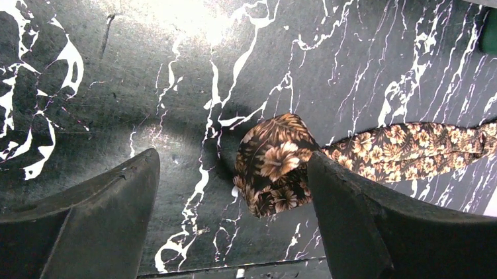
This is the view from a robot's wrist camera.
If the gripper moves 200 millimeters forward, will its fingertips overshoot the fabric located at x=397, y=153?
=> Yes
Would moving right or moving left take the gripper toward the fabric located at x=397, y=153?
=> right
